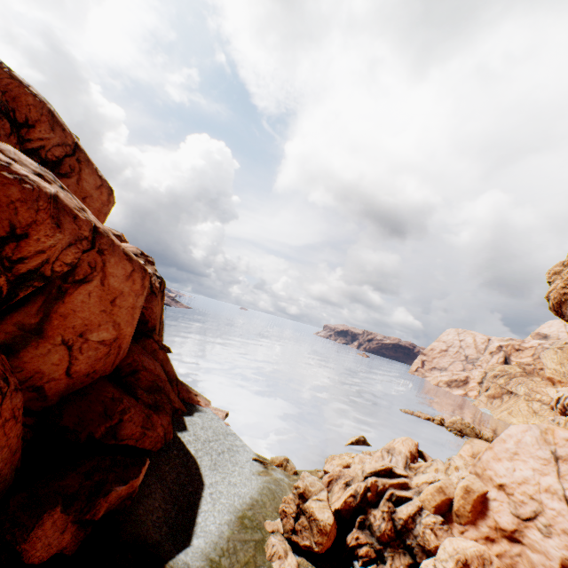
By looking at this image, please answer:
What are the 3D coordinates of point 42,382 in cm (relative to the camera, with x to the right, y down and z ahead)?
(-1354, 549, 1590)

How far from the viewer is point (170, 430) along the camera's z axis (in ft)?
66.8

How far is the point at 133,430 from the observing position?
681 inches

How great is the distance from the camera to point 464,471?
16.3 m

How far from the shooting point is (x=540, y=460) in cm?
1373

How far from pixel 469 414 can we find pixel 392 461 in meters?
69.5

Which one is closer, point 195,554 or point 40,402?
point 195,554

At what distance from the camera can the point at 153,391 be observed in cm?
2159

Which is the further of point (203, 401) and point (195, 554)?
point (203, 401)

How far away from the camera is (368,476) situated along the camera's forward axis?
58.7 ft

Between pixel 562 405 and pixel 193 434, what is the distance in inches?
3499

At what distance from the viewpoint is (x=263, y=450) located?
26609 mm

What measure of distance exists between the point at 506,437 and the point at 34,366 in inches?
1012

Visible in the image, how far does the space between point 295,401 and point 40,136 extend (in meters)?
42.3

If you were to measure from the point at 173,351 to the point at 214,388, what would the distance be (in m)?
18.4

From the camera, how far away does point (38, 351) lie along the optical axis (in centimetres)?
1538

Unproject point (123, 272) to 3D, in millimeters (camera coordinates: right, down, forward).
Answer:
(-11704, -875, 20750)

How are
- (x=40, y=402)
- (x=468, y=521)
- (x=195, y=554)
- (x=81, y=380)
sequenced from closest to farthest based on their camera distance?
1. (x=195, y=554)
2. (x=468, y=521)
3. (x=40, y=402)
4. (x=81, y=380)

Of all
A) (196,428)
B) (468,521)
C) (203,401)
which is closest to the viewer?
(468,521)

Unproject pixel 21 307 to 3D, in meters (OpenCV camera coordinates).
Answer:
(-13.18, 1.18, 14.27)

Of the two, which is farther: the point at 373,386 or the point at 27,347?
the point at 373,386

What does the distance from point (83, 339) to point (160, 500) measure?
10.3 m

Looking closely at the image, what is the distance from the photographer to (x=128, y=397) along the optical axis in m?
19.1
